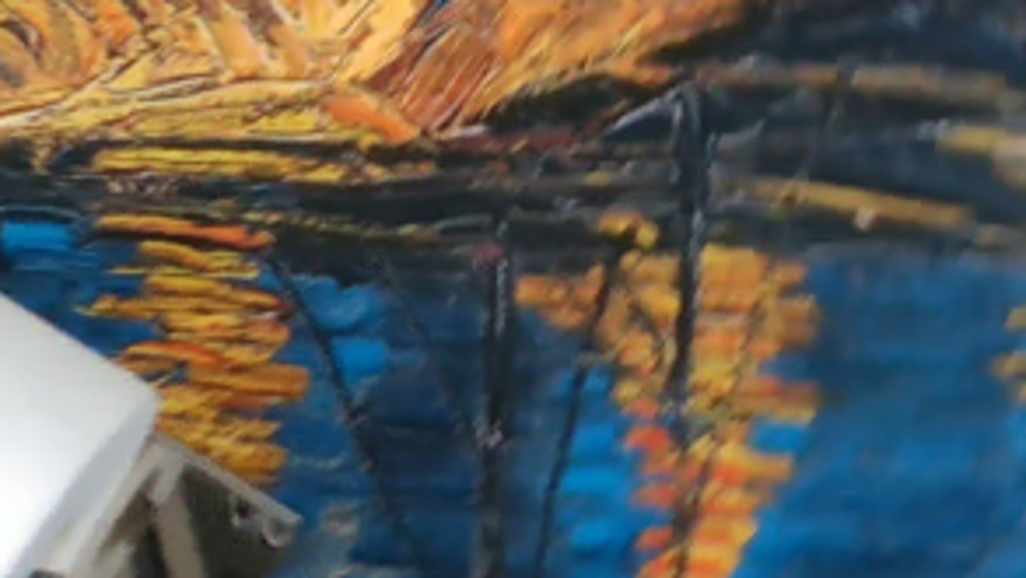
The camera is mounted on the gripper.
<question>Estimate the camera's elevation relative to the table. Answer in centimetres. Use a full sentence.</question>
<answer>The camera is 44.3 centimetres above the table.</answer>
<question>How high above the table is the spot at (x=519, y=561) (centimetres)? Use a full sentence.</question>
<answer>Measured up from the table, the spot at (x=519, y=561) is at 0.0 centimetres.</answer>
